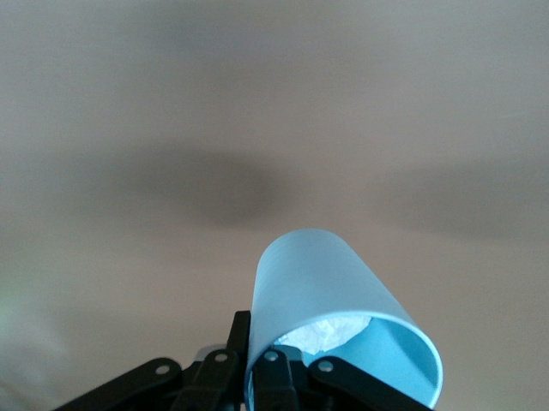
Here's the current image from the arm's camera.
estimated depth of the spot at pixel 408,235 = 0.30 metres.
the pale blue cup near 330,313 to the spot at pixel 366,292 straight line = 0.02 metres.
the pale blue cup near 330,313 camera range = 0.11 metres.
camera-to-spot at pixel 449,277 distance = 0.32 metres.
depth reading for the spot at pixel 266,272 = 0.16 metres.
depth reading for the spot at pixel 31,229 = 0.36 metres.
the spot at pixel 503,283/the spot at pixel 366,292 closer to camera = The spot at pixel 366,292.
